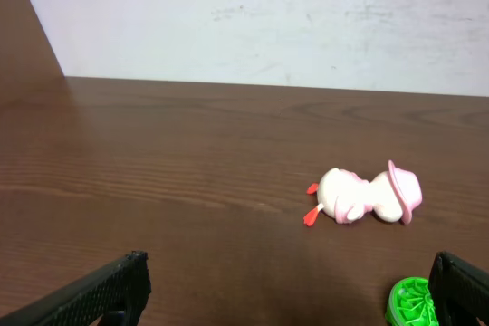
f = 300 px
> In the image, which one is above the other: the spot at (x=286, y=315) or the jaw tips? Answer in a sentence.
The jaw tips appear above the spot at (x=286, y=315) in the image.
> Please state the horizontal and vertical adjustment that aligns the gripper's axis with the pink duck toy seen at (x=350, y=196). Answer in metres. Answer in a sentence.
In the gripper's own frame, pointing the fingers straight at the pink duck toy seen at (x=350, y=196) calls for a shift of 0.066 m right and 0.089 m down.
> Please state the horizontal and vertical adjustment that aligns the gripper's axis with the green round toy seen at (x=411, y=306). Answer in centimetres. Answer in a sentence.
The in-plane displacement from the gripper axis to the green round toy seen at (x=411, y=306) amounts to 9.5 cm right and 12.1 cm down.
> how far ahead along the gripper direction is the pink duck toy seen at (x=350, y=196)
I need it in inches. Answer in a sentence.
Depth-wise, along the approach, the pink duck toy seen at (x=350, y=196) lies in front of the fingers by 7.2 in.
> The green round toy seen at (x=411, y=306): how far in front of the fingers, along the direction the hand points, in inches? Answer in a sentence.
Along the tool axis, the green round toy seen at (x=411, y=306) sits beyond the tool tip by 3.1 in.
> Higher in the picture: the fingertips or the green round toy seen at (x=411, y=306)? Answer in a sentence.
The fingertips are higher in the picture.
